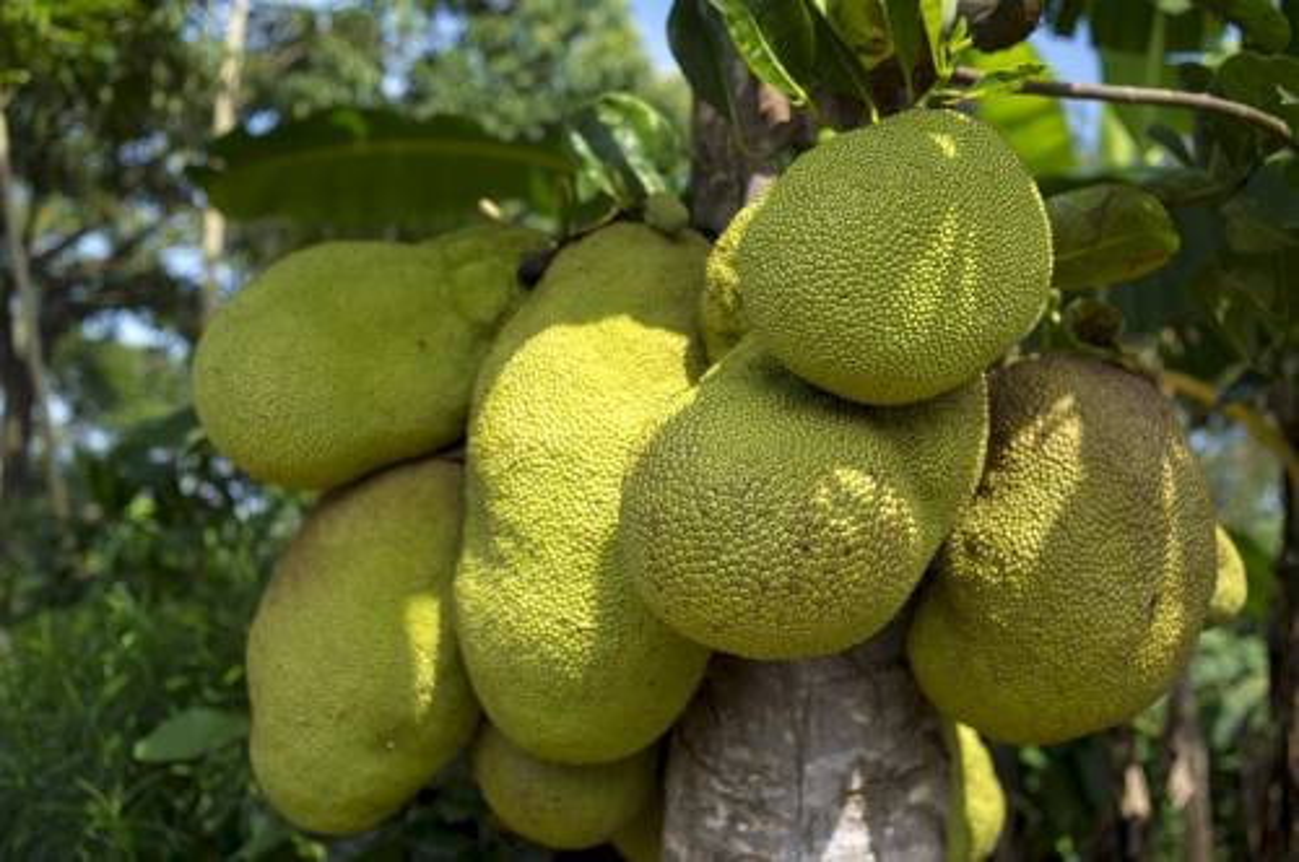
Tell me the distance from the viewpoint to the point at (832, 346). No need to be exact.
From the viewpoint of this photo, the point at (832, 346) is 165 centimetres away.
Please determine whether the green leaf at (378, 172) is closer to the camera than the jackfruit at (570, 499).
No.
Along the viewing direction, how far away is the point at (811, 24)? No need to be exact.
The distance from the camera to the point at (811, 24) is 179 centimetres.
